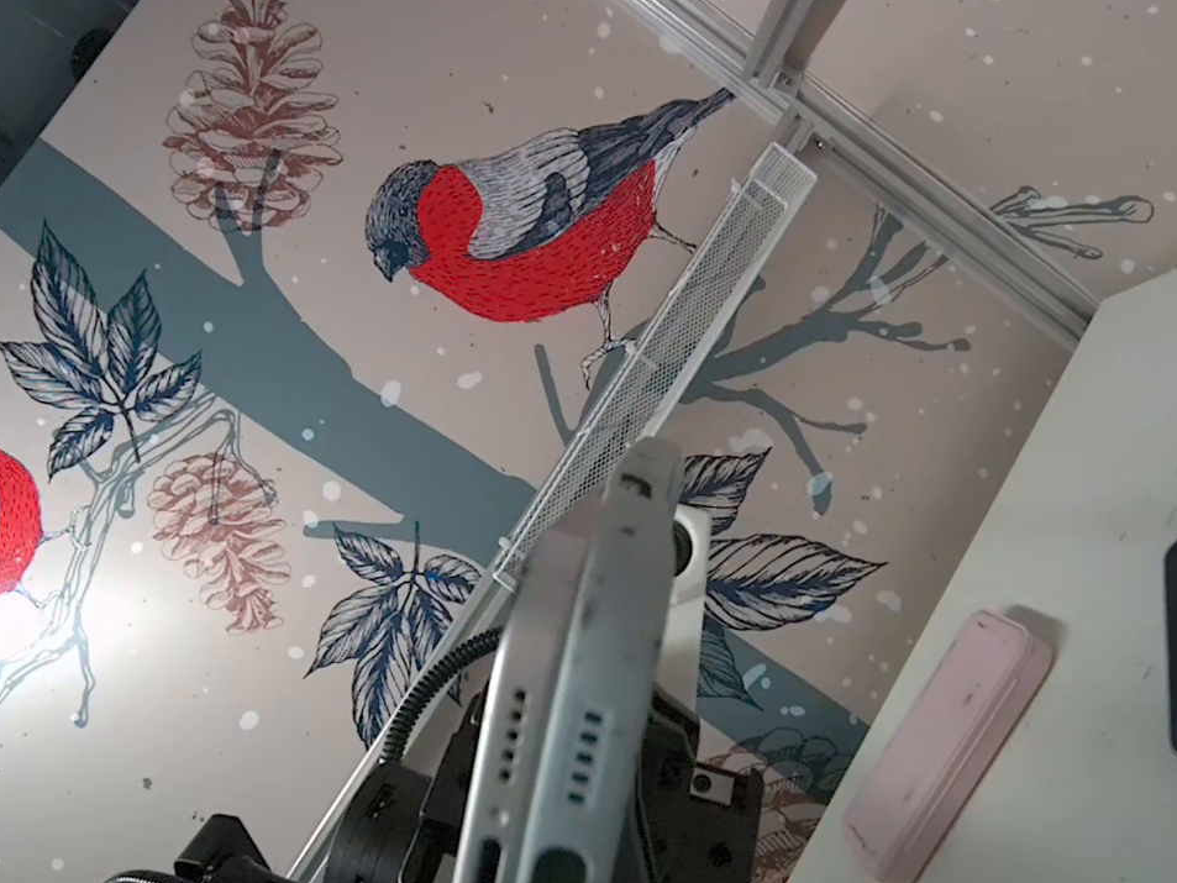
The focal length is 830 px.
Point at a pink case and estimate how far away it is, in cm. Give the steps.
Pixel: (981, 689)
Edge pixels: (865, 870), (1020, 625)
Apparent size = √((1020 − 865)² + (870 − 625)²) = 290 px
True size ≈ 20.0 cm
Depth = focal length × true size ÷ apparent size = 830 × 20.0 ÷ 290 = 57.2 cm
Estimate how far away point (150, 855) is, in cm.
75.5
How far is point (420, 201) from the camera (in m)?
0.826
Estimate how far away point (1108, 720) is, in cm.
51.7
